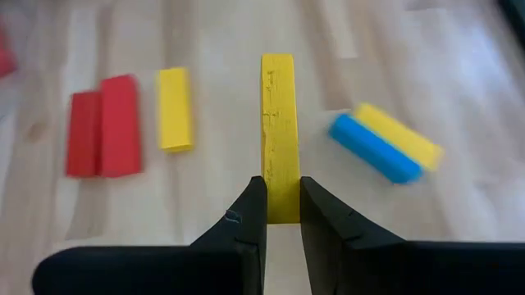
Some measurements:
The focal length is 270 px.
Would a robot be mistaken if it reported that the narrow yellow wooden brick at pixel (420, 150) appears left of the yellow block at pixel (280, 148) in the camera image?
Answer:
yes
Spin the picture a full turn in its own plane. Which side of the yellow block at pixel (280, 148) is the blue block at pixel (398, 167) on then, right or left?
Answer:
right
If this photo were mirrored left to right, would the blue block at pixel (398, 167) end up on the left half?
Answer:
yes
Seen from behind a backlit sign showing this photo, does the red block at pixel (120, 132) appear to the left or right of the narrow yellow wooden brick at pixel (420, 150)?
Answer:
right
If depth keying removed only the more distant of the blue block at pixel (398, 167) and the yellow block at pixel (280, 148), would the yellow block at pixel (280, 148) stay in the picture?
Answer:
yes
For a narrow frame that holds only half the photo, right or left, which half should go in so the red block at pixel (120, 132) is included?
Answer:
left
